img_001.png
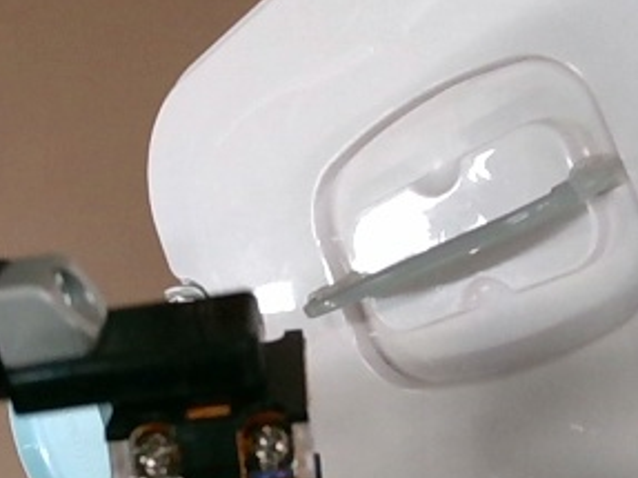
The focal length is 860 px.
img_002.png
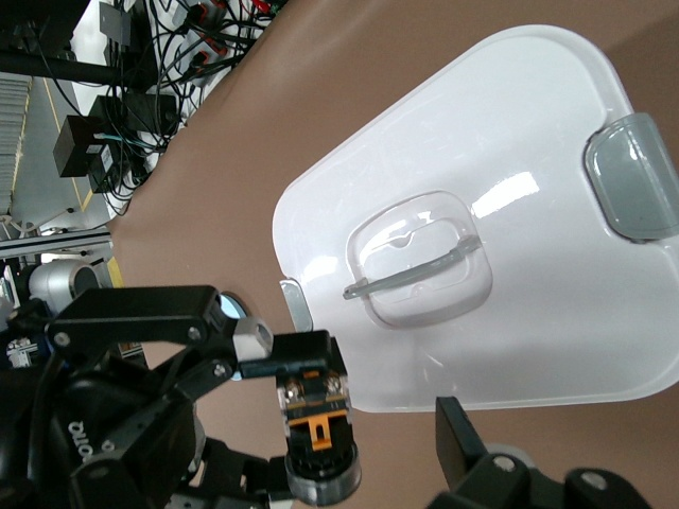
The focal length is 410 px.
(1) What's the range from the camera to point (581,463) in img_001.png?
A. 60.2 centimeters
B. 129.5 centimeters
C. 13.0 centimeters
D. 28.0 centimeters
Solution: D. 28.0 centimeters
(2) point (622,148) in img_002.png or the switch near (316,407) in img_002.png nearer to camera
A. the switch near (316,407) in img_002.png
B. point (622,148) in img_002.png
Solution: A. the switch near (316,407) in img_002.png
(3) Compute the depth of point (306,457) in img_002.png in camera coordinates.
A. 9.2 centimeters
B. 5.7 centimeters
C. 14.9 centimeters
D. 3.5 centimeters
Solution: C. 14.9 centimeters
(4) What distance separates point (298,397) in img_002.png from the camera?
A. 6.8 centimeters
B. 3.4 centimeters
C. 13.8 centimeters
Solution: C. 13.8 centimeters
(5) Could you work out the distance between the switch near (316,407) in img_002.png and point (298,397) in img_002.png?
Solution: 0.7 centimeters
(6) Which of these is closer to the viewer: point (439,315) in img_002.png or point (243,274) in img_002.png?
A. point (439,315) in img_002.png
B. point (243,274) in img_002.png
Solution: A. point (439,315) in img_002.png
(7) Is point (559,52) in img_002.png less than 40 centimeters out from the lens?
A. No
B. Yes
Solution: B. Yes
